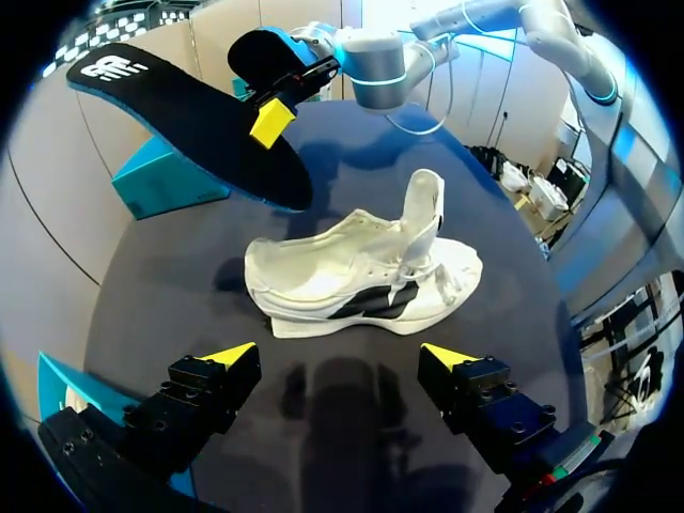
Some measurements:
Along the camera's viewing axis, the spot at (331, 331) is 26 cm out.
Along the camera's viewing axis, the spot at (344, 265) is 24 cm out.
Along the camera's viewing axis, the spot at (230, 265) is 32 cm out.
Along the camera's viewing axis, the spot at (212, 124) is 11 cm out.
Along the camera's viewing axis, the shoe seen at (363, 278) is 19 cm out.
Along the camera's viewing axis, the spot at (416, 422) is 20 cm out.
